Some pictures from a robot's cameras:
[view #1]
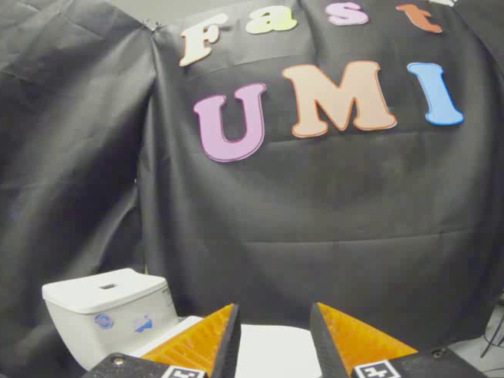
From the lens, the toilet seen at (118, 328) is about 0.32 metres away.
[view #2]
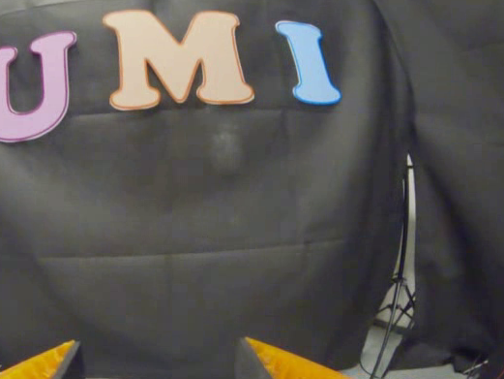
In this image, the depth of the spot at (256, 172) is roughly 0.68 metres.
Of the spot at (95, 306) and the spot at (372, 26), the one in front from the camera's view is the spot at (95, 306).
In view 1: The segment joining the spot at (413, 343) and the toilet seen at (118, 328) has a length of 0.84 metres.
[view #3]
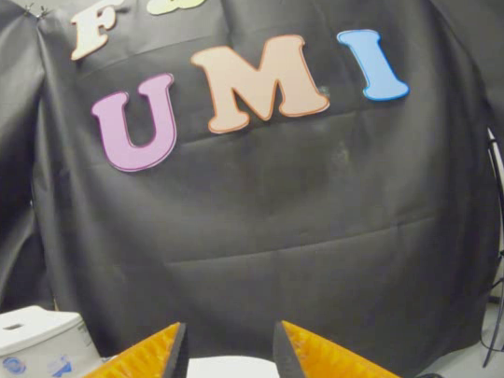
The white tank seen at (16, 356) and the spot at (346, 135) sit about 0.86 metres from each other.
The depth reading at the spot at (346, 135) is 0.74 metres.
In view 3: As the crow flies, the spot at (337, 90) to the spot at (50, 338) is 0.90 metres.
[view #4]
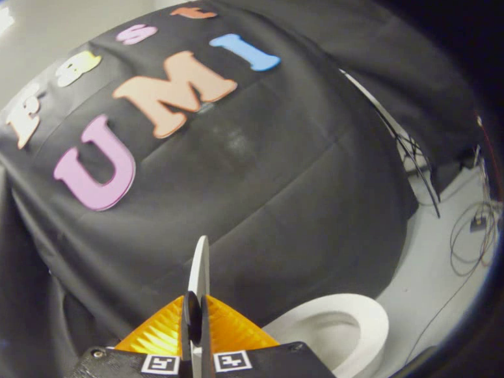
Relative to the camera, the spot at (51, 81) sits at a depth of 0.51 metres.
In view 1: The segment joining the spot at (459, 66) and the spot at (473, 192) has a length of 0.57 metres.
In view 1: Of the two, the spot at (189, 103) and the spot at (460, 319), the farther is the spot at (189, 103).
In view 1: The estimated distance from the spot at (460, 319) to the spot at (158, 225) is 1.13 metres.
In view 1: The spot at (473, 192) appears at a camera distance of 0.52 metres.
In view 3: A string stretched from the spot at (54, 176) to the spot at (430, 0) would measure 1.53 metres.
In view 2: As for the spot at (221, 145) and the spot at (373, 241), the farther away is the spot at (373, 241).
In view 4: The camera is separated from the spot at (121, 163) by 0.52 metres.
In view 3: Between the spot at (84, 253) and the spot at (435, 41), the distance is 1.33 metres.
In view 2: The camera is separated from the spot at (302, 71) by 0.74 metres.
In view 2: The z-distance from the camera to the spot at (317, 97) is 0.75 metres.
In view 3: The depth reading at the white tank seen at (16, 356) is 0.24 metres.
